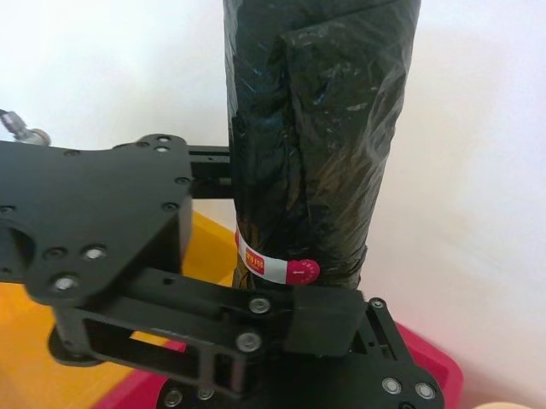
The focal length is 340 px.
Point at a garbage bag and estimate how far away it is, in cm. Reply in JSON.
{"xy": [317, 68], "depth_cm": 7.7}
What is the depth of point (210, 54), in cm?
27.5
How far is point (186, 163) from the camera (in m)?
0.12
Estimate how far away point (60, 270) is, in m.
0.08
